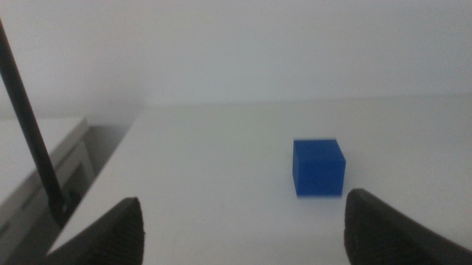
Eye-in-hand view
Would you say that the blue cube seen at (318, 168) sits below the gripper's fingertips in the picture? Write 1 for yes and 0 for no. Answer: 0
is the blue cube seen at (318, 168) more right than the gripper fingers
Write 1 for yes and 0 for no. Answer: 1
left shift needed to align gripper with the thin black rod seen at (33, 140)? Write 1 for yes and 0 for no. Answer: 1
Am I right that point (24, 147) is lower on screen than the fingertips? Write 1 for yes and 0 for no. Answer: 0
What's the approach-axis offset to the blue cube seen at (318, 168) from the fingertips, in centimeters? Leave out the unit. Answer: 23.0
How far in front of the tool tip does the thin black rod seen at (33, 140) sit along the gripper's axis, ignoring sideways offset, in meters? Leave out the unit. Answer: 0.295
